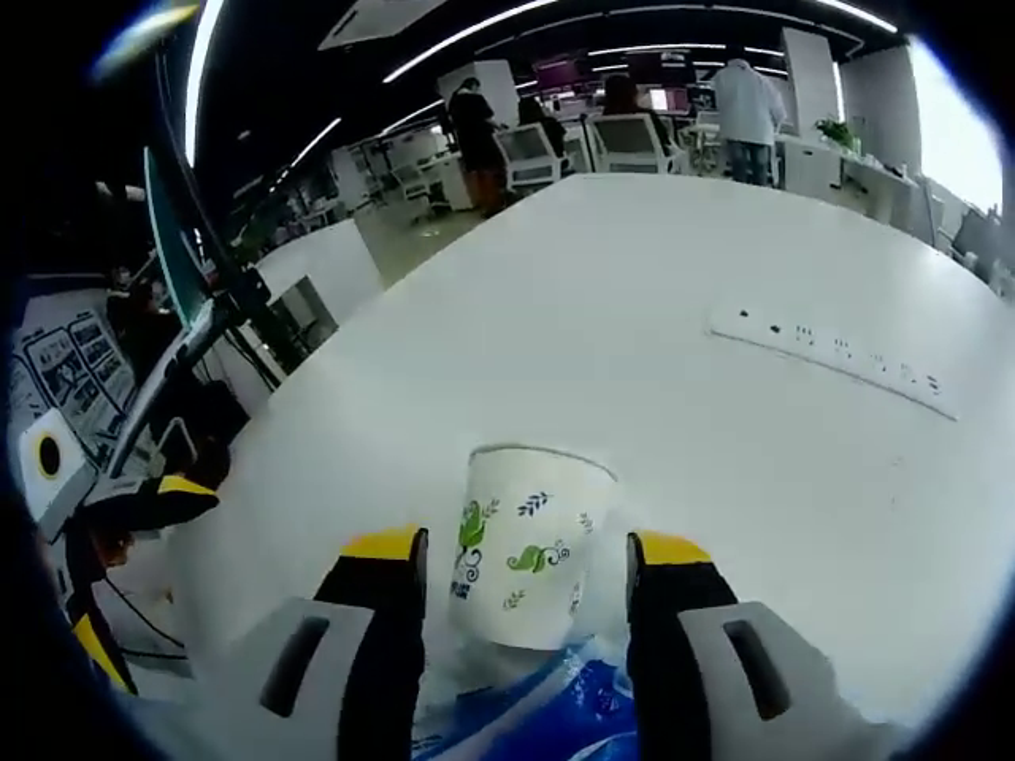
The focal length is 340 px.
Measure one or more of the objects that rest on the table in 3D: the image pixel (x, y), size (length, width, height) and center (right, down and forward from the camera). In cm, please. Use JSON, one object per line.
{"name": "white paper cup", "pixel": [532, 516], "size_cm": [7.7, 5.9, 6.6], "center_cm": [1.1, 7.9, 12.9]}

